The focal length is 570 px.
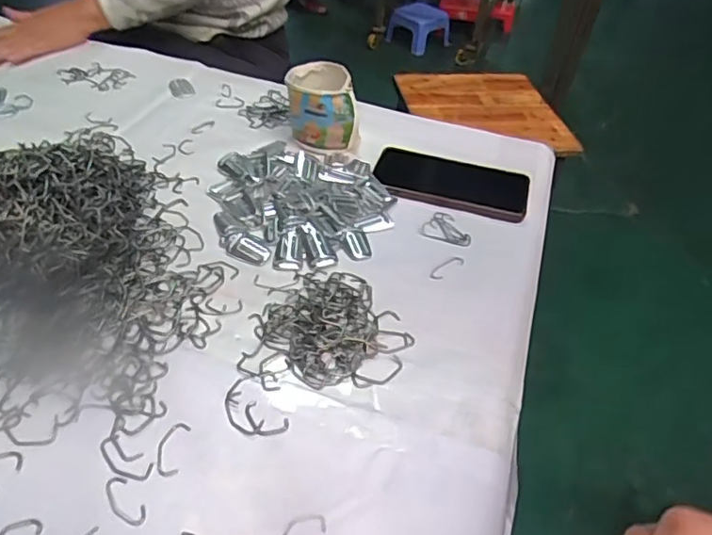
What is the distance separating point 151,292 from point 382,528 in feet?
0.89

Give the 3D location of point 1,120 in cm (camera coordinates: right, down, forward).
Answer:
(-42.6, -17.7, 66.6)

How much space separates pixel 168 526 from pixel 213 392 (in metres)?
0.10

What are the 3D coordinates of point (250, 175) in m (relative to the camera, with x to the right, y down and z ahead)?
(-0.114, -0.100, 0.615)

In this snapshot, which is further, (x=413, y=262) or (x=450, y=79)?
(x=450, y=79)

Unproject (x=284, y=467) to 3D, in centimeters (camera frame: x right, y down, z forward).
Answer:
(-4.9, 13.7, 38.8)

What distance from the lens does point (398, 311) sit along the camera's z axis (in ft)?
1.63

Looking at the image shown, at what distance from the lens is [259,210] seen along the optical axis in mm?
576

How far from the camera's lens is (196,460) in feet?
1.27

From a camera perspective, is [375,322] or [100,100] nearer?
[375,322]

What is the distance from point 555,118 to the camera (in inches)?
44.45

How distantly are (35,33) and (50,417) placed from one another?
0.64 m

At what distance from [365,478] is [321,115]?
1.334ft

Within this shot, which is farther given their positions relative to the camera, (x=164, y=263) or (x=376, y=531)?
(x=164, y=263)

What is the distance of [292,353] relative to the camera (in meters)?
0.45

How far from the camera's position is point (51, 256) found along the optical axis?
44.8 centimetres

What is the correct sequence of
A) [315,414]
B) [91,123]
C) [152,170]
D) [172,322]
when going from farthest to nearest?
[91,123], [152,170], [172,322], [315,414]

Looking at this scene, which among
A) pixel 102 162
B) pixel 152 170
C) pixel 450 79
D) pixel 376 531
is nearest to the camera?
pixel 376 531

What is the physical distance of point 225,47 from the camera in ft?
3.04

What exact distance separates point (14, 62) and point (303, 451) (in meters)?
0.70

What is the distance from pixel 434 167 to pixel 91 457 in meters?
0.46

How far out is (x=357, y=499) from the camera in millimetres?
376

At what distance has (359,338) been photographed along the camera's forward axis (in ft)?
1.53
